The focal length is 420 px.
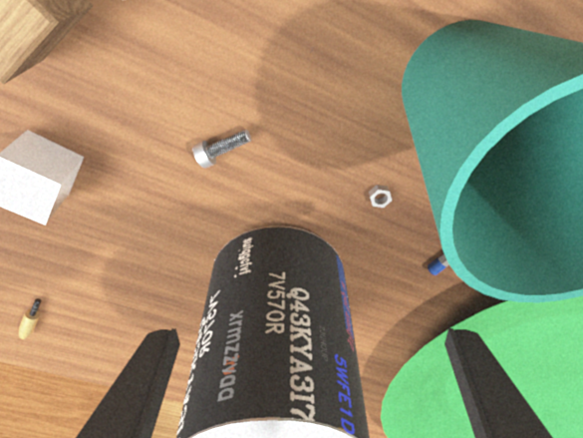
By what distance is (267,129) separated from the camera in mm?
187

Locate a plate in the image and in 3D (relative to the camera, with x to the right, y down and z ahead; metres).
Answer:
(541, 363), at (0.174, 0.101, 0.286)

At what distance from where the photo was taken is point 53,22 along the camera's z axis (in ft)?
0.436

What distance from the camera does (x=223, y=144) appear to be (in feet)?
0.601

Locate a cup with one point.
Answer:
[535, 174]

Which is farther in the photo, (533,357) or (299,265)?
(533,357)

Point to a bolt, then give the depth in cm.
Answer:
[222,146], 18.3 cm

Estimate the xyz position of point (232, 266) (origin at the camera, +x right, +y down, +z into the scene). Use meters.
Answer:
(-0.028, 0.023, 0.199)

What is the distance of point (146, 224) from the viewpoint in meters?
0.219

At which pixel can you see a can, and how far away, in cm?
(275, 357), 15.0 cm

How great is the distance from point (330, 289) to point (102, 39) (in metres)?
0.139

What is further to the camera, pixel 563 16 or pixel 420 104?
pixel 563 16

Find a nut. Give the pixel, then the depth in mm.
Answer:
[382,201], 207 mm

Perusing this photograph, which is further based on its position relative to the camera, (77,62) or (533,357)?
(533,357)

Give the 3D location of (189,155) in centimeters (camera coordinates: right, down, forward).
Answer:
(-4.7, -2.9, 19.5)

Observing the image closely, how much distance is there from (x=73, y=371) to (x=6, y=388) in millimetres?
1362

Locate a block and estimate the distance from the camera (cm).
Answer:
[33, 177], 17.3 cm

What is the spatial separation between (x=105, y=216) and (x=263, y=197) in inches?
3.22

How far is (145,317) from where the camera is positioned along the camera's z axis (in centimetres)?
26.1

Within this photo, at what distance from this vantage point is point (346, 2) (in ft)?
0.516

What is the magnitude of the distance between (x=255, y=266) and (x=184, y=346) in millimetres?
120

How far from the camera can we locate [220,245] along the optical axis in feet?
0.745

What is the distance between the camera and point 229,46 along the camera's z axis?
0.547 ft
